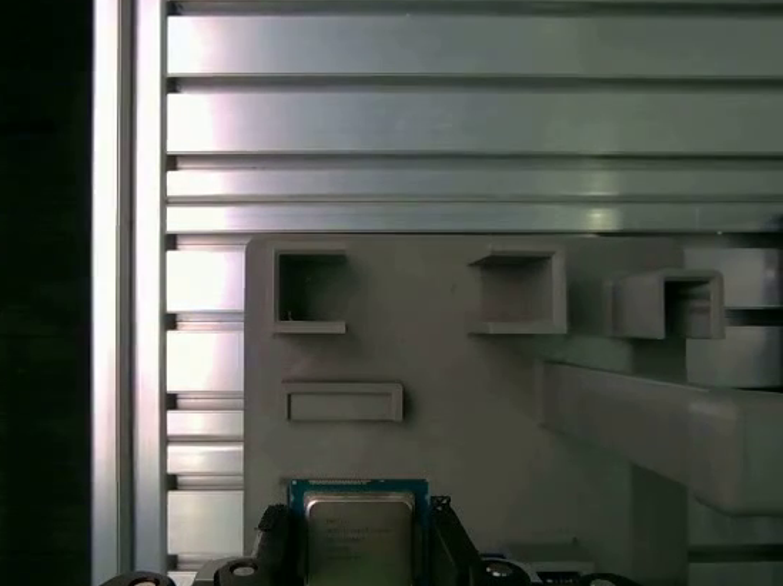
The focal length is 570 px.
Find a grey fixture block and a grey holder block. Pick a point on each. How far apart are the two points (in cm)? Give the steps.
Grey fixture block: pixel (313, 402), depth: about 26.6 cm
Grey holder block: pixel (642, 317), depth: about 24.8 cm
Difference in the image plane: about 15.2 cm
Depth difference = 26.6 - 24.8 = 1.8 cm
Total distance = sqrt(difference in the image plane^2 + depth difference^2) = sqrt(15.2^2 + 1.8^2) = 15.3 cm
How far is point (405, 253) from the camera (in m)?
0.277
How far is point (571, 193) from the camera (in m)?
0.286
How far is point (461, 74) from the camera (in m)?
0.286
